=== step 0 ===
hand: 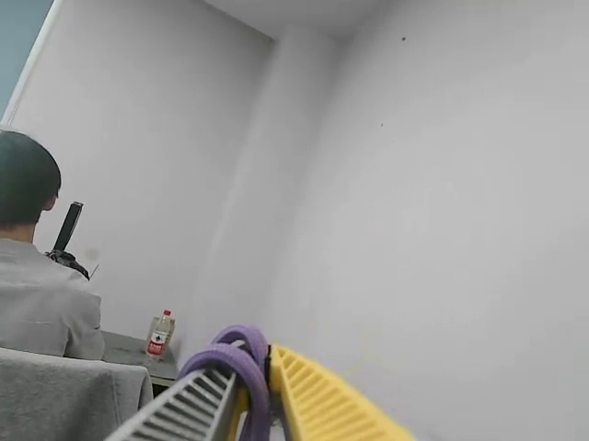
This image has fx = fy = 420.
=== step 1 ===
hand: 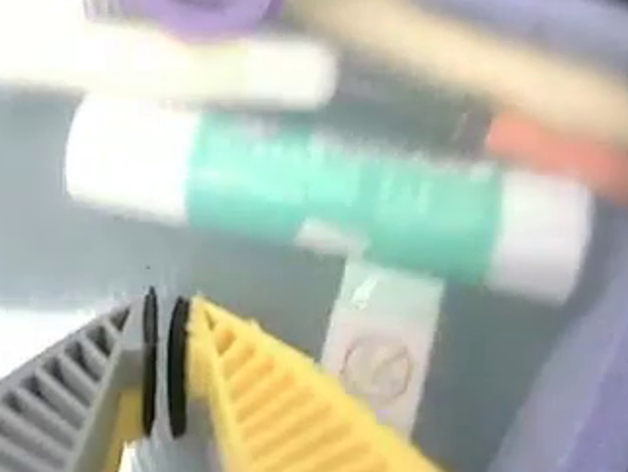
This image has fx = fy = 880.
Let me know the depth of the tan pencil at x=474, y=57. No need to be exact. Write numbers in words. Seventeen centimetres
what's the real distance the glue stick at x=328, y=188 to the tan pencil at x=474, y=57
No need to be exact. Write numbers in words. Four centimetres
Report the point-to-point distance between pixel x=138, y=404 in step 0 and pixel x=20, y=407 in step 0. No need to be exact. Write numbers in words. Sixteen centimetres
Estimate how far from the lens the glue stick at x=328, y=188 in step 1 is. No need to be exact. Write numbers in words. Seventeen centimetres
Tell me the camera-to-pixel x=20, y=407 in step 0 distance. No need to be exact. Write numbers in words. Fifty-eight centimetres
